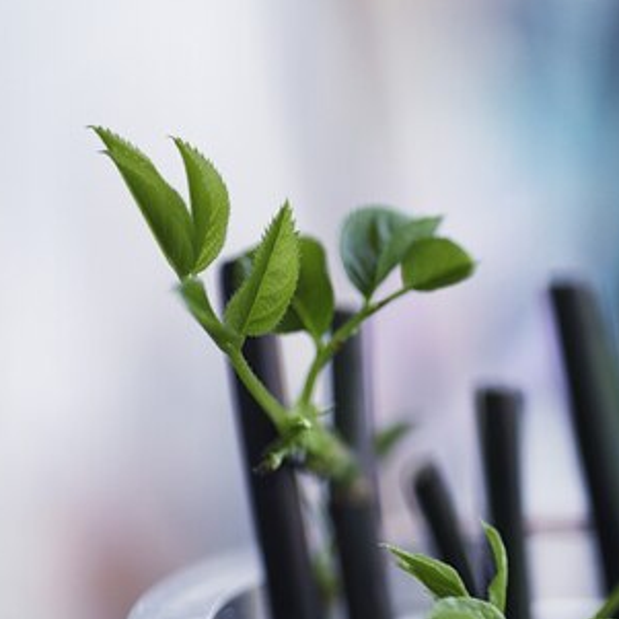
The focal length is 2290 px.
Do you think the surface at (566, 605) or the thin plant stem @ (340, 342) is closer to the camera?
The thin plant stem @ (340, 342) is the nearer one.
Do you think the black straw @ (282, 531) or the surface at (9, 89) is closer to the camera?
The black straw @ (282, 531) is the nearer one.
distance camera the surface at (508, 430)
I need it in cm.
The camera is 37 cm from the surface at (508, 430).
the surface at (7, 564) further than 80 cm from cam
nope
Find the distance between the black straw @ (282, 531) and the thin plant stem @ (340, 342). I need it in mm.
They're about 37 mm apart.
